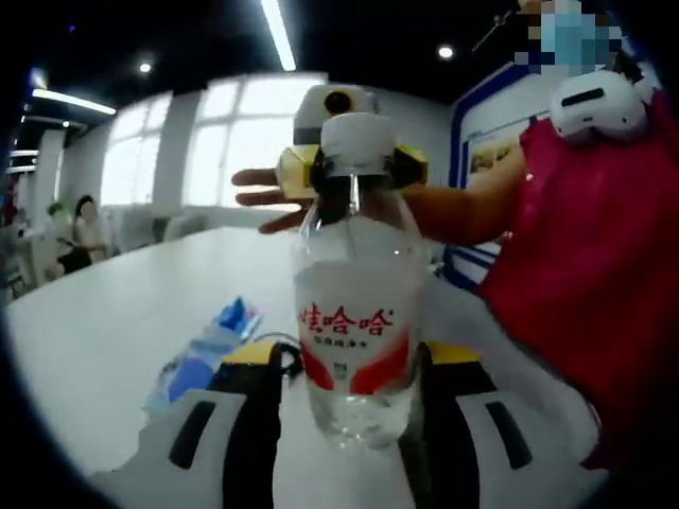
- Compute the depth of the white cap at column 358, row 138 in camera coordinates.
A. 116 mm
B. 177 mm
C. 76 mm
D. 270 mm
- C. 76 mm
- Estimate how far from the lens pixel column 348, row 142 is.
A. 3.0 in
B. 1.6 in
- A. 3.0 in
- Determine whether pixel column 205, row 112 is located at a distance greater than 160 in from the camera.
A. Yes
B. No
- B. No
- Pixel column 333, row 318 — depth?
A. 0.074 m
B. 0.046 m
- A. 0.074 m
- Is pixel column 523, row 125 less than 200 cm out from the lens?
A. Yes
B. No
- A. Yes
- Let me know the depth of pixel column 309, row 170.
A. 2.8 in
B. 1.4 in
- A. 2.8 in
